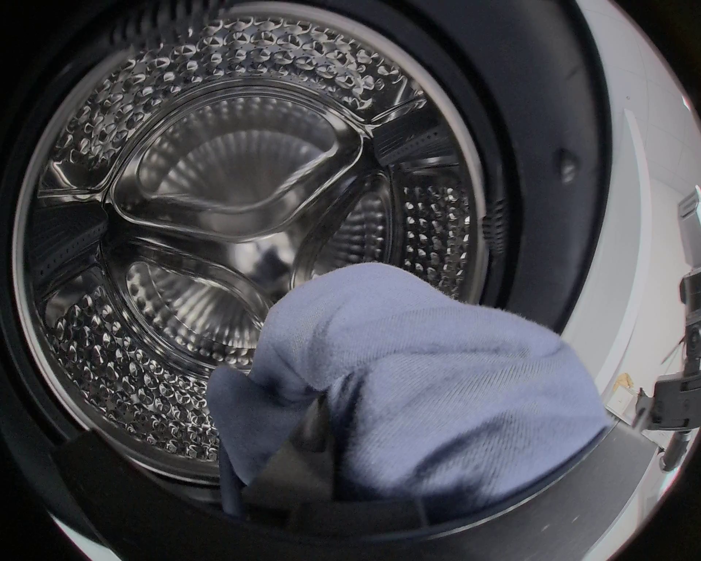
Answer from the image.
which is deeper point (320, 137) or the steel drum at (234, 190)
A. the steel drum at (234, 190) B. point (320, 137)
B
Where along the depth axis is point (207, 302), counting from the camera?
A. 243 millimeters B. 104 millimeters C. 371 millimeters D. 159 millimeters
A
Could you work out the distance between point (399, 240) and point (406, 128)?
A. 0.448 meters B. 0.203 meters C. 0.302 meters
B
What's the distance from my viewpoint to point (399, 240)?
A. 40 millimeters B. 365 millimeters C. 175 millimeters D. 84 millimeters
B
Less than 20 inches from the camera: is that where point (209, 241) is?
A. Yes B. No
A
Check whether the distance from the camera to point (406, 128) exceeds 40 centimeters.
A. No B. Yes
A
